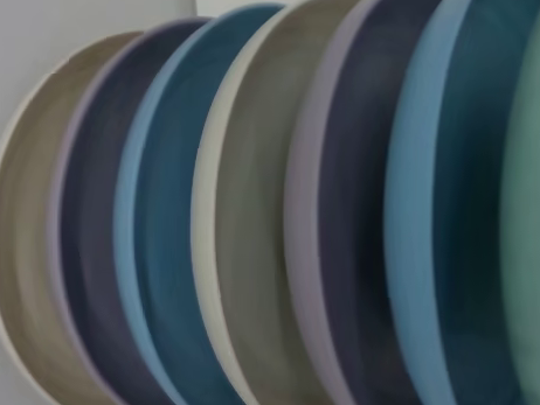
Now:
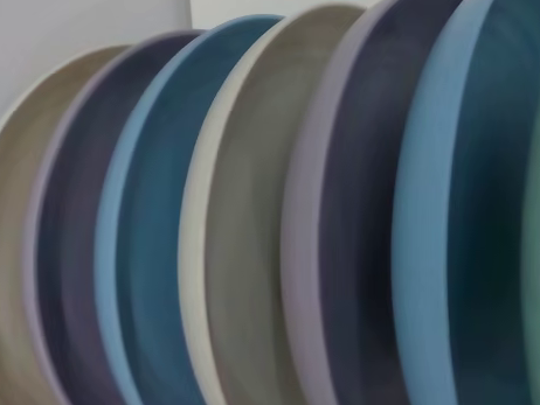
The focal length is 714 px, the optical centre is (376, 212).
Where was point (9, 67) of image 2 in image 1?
[27, 54]
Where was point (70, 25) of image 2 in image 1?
[83, 13]
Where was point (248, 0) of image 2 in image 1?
out of view
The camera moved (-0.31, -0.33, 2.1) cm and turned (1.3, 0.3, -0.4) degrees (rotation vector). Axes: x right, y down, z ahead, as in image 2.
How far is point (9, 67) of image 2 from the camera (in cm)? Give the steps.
In image 1: (27, 54)
Lens distortion: too large to triangulate
Depth by eye ~ 32.7 cm
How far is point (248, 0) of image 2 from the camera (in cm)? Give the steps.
In image 1: out of view, so can't triangulate
Depth by eye ~ 43.2 cm
